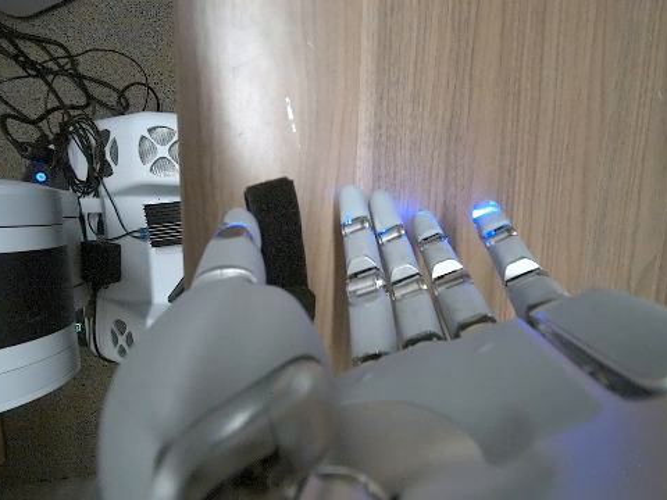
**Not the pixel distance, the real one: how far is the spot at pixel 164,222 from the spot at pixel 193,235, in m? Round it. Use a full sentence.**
As the crow flies, the spot at pixel 164,222 to the spot at pixel 193,235 is 0.59m.

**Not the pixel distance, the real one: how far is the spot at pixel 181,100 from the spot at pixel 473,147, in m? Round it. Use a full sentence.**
As the crow flies, the spot at pixel 181,100 to the spot at pixel 473,147 is 0.19m.

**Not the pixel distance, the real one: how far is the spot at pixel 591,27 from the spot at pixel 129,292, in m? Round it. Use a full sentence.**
As the crow flies, the spot at pixel 591,27 to the spot at pixel 129,292 is 0.88m.

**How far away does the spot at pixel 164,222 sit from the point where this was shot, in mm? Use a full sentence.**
The camera sees the spot at pixel 164,222 at a depth of 707mm.

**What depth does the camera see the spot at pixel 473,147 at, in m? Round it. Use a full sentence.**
From the lens, the spot at pixel 473,147 is about 0.22m away.

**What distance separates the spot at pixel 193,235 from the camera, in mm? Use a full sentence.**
Along the camera's viewing axis, the spot at pixel 193,235 is 192mm out.

